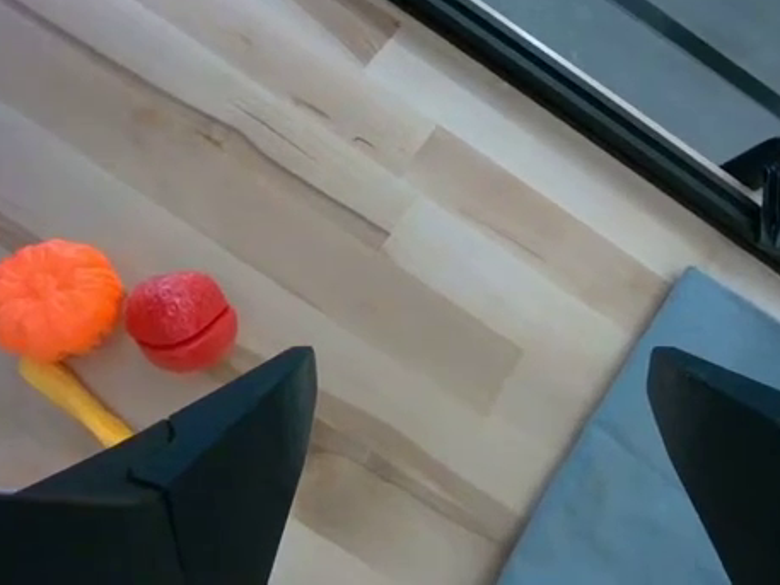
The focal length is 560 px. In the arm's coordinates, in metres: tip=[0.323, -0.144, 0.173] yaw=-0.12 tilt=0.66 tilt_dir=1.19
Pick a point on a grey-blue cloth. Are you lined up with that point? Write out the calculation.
Grey-blue cloth: at (613, 531)
Where the gripper would land if lowered straight down: (398, 409)
Offset right in the picture ≈ 0.113 m
Offset up in the picture ≈ -0.061 m
Picture right, in the arm's axes = (cos(yaw), sin(yaw)) = (cos(-0.12), sin(-0.12)) = (0.993, -0.120)
Picture up, in the arm's axes = (-sin(yaw), cos(yaw)) = (0.120, 0.993)
Move = offset right × picture right + offset up × picture up = 0.113 × (0.993, -0.120) + (-0.061) × (0.120, 0.993) = (0.105, -0.074) m
Target = tip + move = (0.323, -0.144) + (0.105, -0.074) = (0.428, -0.218) m
Distance to move = √(0.105² + (-0.074)²) = 0.128 m
Lined up (within 0.02 m)? 0.128 ≥ 0.02, so no
